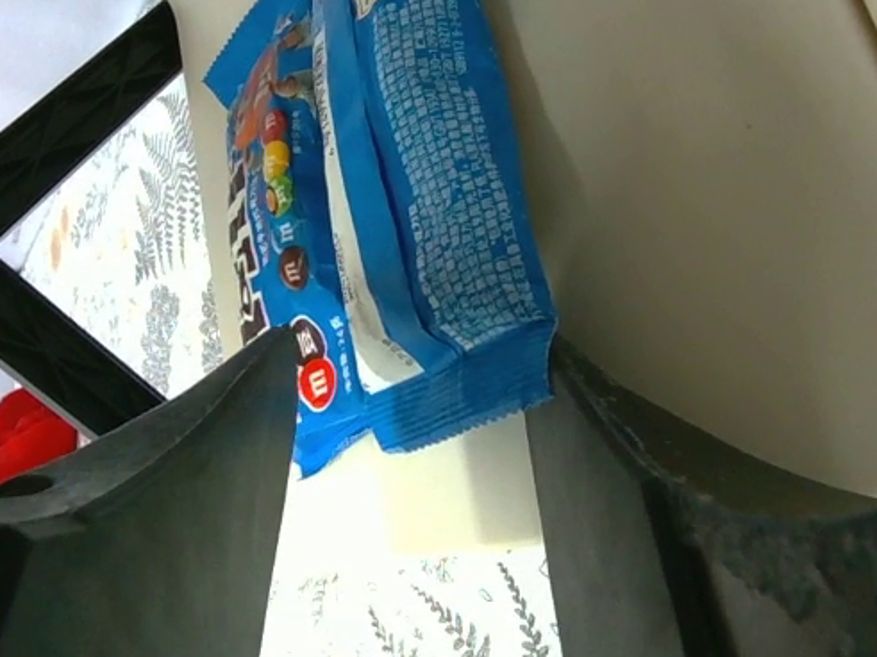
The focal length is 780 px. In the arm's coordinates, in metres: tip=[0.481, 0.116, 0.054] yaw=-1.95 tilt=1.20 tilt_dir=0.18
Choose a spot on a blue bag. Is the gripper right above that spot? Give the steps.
Blue bag: at (434, 170)
Going straight down, the gripper lands at: (408, 344)
Gap right in the picture ≈ 0.007 m
Gap up in the picture ≈ 0.033 m
Picture right, in the arm's axes = (cos(yaw), sin(yaw)) = (cos(-1.95), sin(-1.95)) = (-0.370, -0.929)
Picture up, in the arm's axes = (-sin(yaw), cos(yaw)) = (0.929, -0.370)
Move = gap right × picture right + gap up × picture up = 0.007 × (-0.370, -0.929) + 0.033 × (0.929, -0.370) = (0.028, -0.019) m
New position = tip + move = (0.481, 0.116) + (0.028, -0.019) = (0.509, 0.097) m
Length of the move = √(0.028² + (-0.019)²) = 0.034 m
Lined up (within 0.02 m)? 0.034 ≥ 0.02, so no
